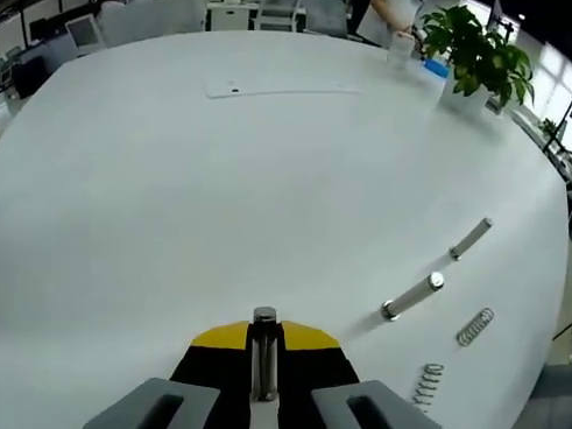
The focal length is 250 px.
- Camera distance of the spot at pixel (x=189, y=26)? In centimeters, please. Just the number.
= 83.0
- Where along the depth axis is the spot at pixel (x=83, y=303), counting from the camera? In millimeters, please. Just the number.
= 127
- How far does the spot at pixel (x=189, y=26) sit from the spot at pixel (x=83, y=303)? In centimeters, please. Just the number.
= 120.9
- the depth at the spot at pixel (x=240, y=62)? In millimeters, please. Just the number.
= 456
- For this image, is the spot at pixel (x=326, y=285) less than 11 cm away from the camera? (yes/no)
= no
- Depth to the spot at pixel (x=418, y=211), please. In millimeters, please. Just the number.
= 246
